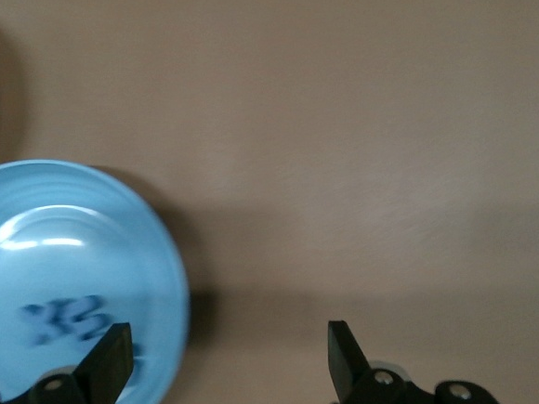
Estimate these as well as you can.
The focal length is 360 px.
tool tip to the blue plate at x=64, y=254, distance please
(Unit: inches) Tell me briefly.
About 6.1 inches from the blue plate.
